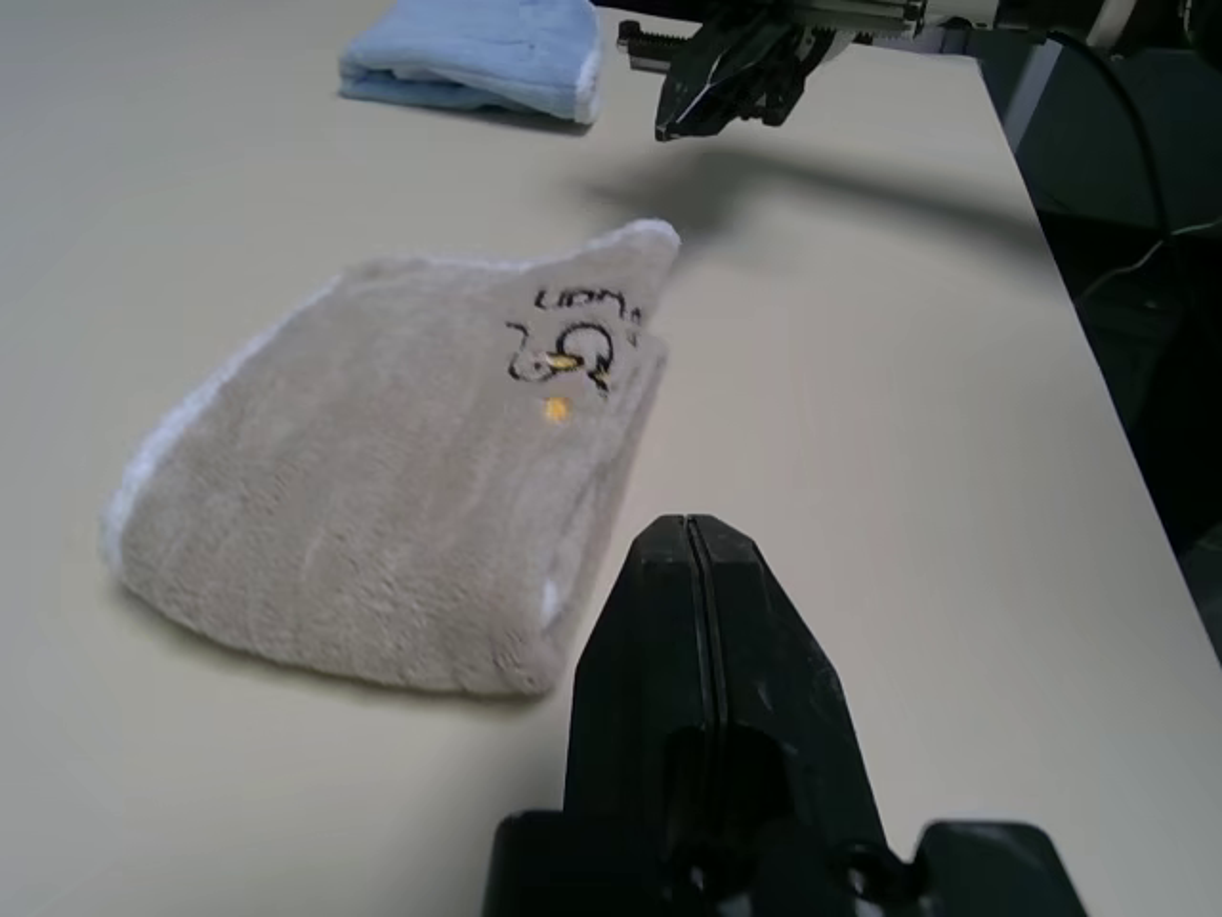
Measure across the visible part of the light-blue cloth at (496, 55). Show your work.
Real size ≈ 15.1 cm
Edge pixels: (351, 46), (598, 62)
Apparent size = √((598 - 351)² + (62 - 46)²) = 248 px
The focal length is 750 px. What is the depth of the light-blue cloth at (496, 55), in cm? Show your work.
Depth = focal length · real size / apparent size = 750 · 15.1 / 248 = 45.7 cm
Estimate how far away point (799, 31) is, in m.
0.328
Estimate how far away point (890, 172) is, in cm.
45.0
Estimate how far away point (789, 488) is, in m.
0.248
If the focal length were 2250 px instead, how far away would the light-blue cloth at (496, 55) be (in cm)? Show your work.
Depth = focal length · real size / apparent size = 2250 · 15.1 / 248 = 137.0 cm
